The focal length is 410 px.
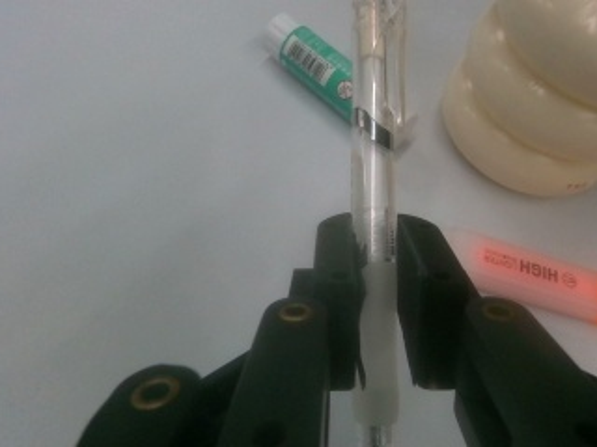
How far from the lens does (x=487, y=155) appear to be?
7.74 inches

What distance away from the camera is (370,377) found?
8.3 cm

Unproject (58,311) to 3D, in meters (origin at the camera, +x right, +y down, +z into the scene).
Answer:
(-0.095, 0.035, 0.170)

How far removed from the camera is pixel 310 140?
0.218 meters

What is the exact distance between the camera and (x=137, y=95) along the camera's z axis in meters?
0.221

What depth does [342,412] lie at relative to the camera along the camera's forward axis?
160 millimetres

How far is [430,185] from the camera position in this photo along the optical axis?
21.2 centimetres

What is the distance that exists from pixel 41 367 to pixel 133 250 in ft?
0.178

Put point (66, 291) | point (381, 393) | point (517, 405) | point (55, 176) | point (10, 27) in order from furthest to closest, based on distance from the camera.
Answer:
point (10, 27)
point (55, 176)
point (66, 291)
point (381, 393)
point (517, 405)

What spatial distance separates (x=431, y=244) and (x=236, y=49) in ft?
0.662

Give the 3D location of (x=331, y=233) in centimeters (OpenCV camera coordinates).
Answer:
(0.8, 0.2, 9.2)

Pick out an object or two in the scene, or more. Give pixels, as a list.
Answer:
- clear plastic pen [374,140]

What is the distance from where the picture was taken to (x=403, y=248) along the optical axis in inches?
3.43

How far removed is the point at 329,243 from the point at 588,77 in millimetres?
129

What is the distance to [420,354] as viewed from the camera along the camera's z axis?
0.251 feet

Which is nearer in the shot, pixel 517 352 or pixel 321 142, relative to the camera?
pixel 517 352

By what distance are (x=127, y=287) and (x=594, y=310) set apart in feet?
0.679

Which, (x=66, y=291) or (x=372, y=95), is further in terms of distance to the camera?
(x=66, y=291)
